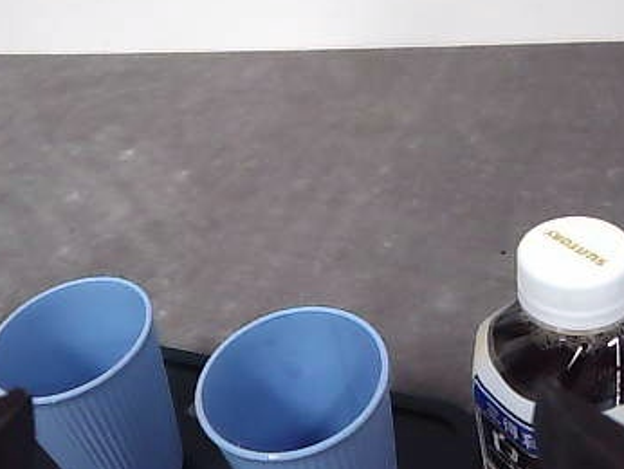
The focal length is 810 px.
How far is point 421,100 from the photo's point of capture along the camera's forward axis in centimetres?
70.6

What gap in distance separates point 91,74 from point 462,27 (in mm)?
407

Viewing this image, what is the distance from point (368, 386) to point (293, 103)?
42.7 cm

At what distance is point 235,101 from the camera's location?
0.770 metres

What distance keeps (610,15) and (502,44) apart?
95mm

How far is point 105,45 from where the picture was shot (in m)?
0.910

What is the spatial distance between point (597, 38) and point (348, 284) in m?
0.353

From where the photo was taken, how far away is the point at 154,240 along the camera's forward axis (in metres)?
0.623

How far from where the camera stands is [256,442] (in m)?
0.382

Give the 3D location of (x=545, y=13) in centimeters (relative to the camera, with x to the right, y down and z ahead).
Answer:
(20.5, -19.5, 72.1)

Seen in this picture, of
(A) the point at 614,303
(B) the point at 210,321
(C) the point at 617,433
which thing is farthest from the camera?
(B) the point at 210,321

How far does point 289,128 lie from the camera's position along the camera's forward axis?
71.1 cm

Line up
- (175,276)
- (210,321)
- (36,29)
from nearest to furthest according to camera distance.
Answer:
1. (210,321)
2. (175,276)
3. (36,29)

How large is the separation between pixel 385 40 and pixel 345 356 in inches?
19.15

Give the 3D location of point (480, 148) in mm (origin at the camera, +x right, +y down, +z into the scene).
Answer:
(130, -66, 630)

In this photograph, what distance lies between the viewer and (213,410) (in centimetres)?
34.4

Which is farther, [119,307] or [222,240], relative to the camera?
[222,240]

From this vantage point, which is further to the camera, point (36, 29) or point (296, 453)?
point (36, 29)

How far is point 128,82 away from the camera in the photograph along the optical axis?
2.796 ft

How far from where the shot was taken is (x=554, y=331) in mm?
226

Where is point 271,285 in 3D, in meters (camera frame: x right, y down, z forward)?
(-0.028, 0.035, 0.554)

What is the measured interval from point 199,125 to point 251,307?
0.264 m
